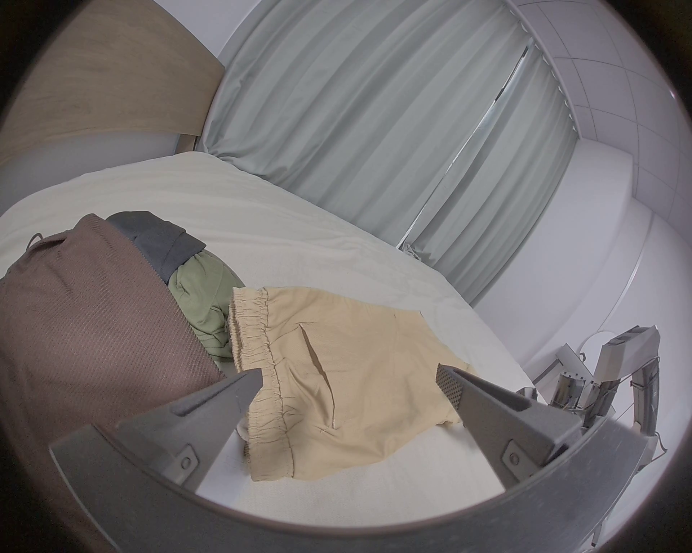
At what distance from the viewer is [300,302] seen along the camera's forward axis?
20.3 cm

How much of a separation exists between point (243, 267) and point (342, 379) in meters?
0.236

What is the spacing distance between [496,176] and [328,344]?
1703 mm

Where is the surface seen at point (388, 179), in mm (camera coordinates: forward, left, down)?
(1058, -264, -605)

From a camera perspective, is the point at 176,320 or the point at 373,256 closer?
the point at 176,320

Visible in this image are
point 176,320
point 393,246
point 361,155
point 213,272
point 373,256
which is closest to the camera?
point 176,320

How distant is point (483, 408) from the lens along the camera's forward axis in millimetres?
51

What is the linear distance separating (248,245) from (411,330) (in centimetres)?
40.4

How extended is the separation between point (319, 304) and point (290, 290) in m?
0.059

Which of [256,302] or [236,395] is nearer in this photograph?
[236,395]

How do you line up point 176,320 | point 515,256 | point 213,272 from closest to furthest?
point 176,320 → point 213,272 → point 515,256

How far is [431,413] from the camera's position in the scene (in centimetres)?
20.1

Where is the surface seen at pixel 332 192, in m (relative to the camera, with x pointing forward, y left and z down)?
(1.062, 0.081, -0.506)

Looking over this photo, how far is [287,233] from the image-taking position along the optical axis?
1.581ft

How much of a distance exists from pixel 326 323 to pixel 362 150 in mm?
1051

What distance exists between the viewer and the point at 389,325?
1.148ft

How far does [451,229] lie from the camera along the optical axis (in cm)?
132.8

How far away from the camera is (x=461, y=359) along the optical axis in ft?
1.422

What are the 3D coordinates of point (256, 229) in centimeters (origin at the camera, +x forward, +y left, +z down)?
(41.0, 21.2, -11.4)

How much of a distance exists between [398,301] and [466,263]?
4.734ft

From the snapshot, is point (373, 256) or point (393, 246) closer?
point (373, 256)

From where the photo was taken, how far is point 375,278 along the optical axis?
0.571 meters

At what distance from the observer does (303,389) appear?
14.3cm
